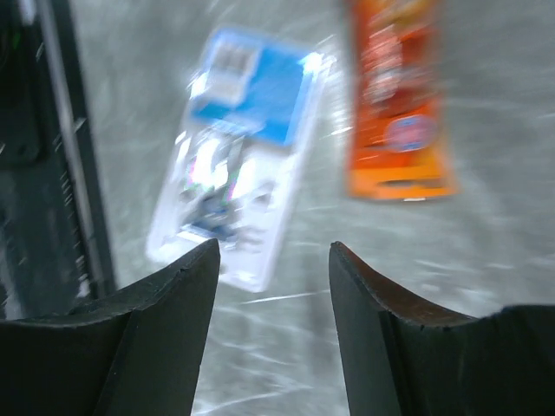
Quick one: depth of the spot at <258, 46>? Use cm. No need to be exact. approximately 25 centimetres
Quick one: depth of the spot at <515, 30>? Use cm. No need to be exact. approximately 26 centimetres
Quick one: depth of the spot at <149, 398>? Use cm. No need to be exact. approximately 8 centimetres
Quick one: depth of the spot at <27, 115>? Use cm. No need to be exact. approximately 28 centimetres
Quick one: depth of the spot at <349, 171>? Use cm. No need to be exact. approximately 25 centimetres
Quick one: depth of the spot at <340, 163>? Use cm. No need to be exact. approximately 27 centimetres
